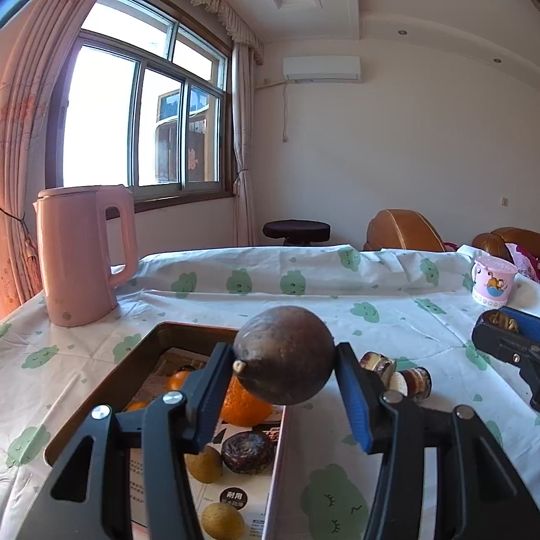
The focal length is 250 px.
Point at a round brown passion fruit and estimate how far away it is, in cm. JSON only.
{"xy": [284, 349], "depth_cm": 10.0}
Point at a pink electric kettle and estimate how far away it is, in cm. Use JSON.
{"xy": [79, 282], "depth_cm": 29.7}
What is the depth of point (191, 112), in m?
1.632
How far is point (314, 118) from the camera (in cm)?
215.8
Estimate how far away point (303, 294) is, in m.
0.438
